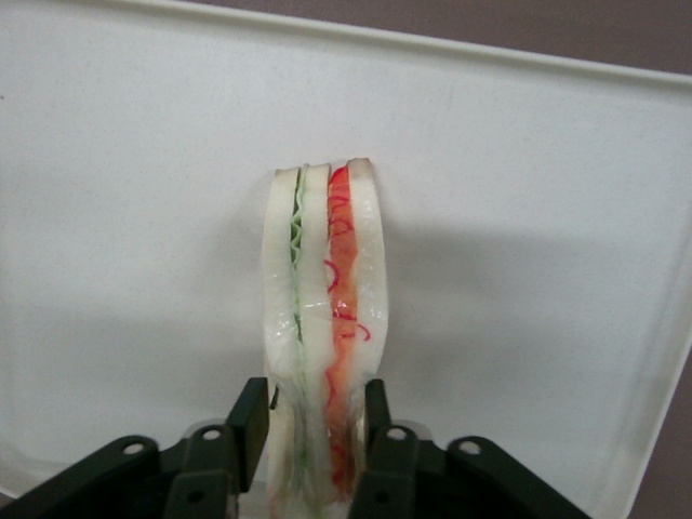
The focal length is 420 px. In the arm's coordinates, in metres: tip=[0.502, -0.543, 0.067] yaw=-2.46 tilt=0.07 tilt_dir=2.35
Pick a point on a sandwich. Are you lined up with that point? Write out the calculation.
Sandwich: at (322, 323)
Spot straight below the gripper: (317, 399)
Gap right in the image: about 0.002 m
Gap up in the image: about 0.032 m
Image right, in the arm's axes = (cos(yaw), sin(yaw)) = (cos(-2.46), sin(-2.46)) = (-0.777, -0.630)
Image up, in the arm's axes = (-sin(yaw), cos(yaw)) = (0.630, -0.777)
Move = gap right * image right + gap up * image up = 0.002 * (-0.777, -0.630) + 0.032 * (0.630, -0.777) = (0.019, -0.026) m
New position = tip + move = (0.502, -0.543) + (0.019, -0.026) = (0.521, -0.569) m
Length of the move = sqrt(0.019^2 + (-0.026)^2) = 0.032 m
Lined up (within 0.02 m)? 0.032 >= 0.02, so no
